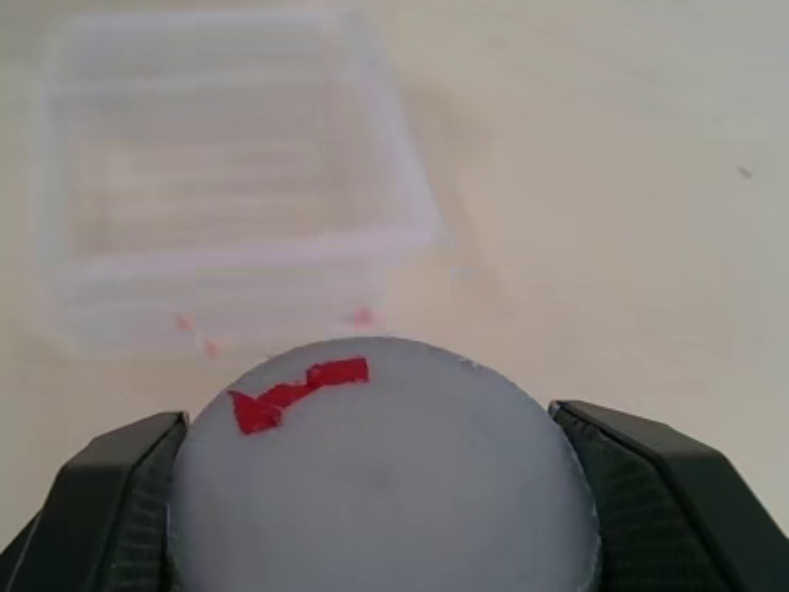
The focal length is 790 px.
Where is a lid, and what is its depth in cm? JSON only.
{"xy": [383, 535], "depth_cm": 8.1}
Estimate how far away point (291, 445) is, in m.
0.09
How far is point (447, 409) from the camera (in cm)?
9.2
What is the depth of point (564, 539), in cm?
8.2
